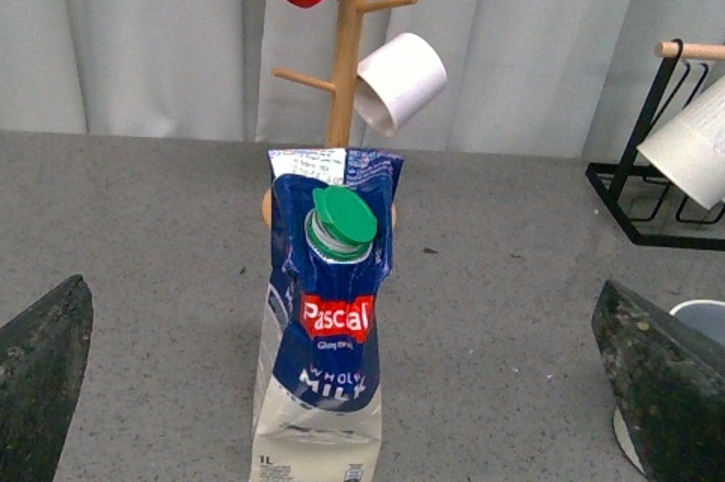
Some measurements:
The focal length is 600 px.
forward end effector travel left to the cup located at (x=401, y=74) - 40.5 centimeters
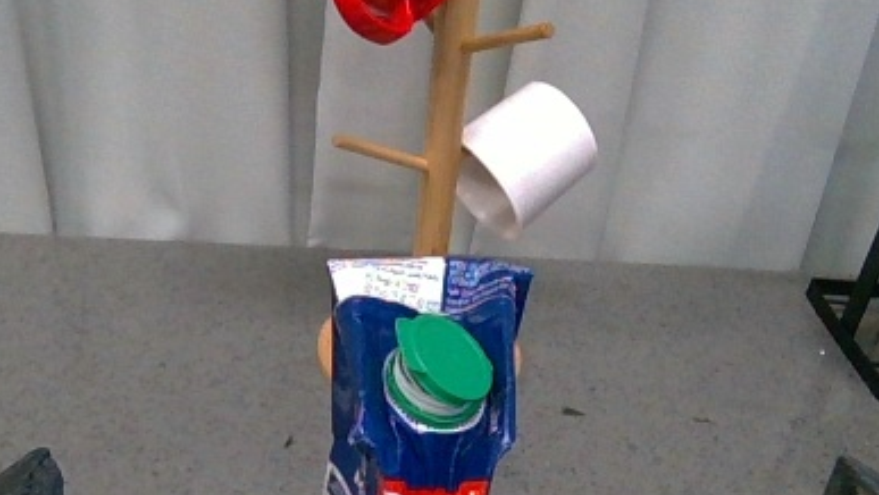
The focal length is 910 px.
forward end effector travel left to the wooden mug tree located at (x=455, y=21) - 39.2 centimeters
